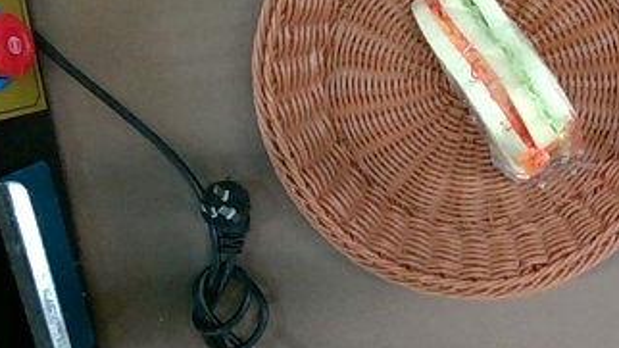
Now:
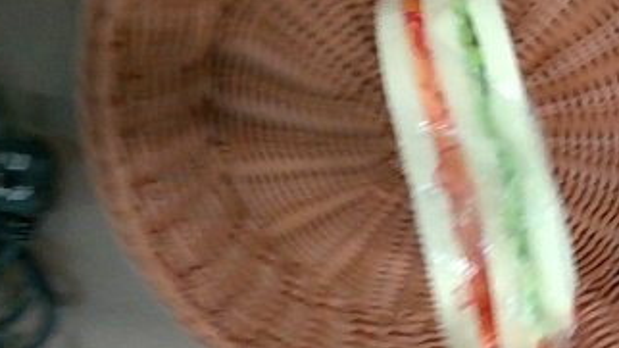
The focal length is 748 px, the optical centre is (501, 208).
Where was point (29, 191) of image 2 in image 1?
[233, 211]
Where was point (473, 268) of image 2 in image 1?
[506, 109]
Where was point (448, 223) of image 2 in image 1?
[485, 94]
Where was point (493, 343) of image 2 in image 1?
[531, 142]
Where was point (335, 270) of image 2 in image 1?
[438, 203]
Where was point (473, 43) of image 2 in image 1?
[472, 4]
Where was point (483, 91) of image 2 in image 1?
[484, 23]
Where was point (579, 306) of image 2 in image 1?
[605, 171]
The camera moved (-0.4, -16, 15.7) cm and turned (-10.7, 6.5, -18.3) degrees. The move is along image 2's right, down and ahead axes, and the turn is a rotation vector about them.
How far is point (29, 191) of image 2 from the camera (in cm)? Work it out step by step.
Same point in image 1: (233, 211)
Lens distortion: small
Corrected for the turn = (233, 211) rotated by (10.7, -6.5, 18.3) degrees = (162, -37)
Disparity in y = -37 - 191 = -228 px
Pixels from centre = -37 - 208 = -245 px
Depth = (focal length · move down - pixels from centre · move ahead) / disparity = (748 · (-16) - (-245) · 15.7) / (-228) = (-11968 - (-3846.5)) / (-228) = -8121.5 / (-228) = 35.6 cm
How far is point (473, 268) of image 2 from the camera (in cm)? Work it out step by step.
Same point in image 1: (506, 109)
Lens distortion: small
Corrected for the turn = (506, 109) rotated by (10.7, -6.5, 18.3) degrees = (476, -44)
Disparity in y = -44 - 268 = -312 px
Pixels from centre = -44 - 208 = -252 px
Depth = (focal length · move down - pixels from centre · move ahead) / disparity = (748 · (-16) - (-252) · 15.7) / (-312) = (-11968 - (-3956.4)) / (-312) = -8011.6 / (-312) = 25.7 cm
